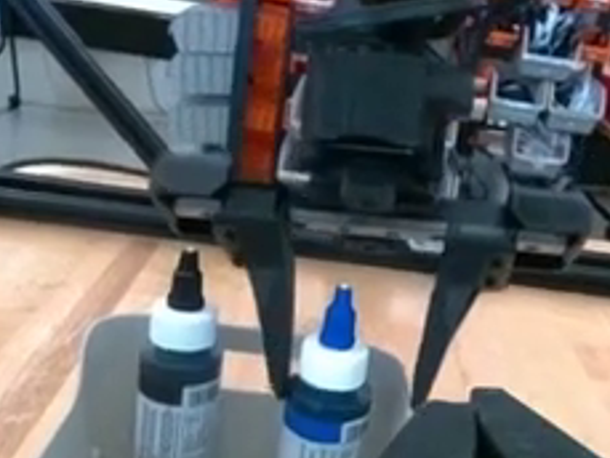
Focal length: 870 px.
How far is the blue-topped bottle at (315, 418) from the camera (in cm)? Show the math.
True span ≈ 3.5 cm
Opposite edges: (284, 415), (369, 425)
Apparent span = √((369 - 284)² + (425 - 415)²) = 86 px
Depth = focal length · true span / apparent span = 870 · 3.5 / 86 = 35.4 cm
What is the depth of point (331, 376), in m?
0.34
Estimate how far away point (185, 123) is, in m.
2.75
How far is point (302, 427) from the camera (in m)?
0.35
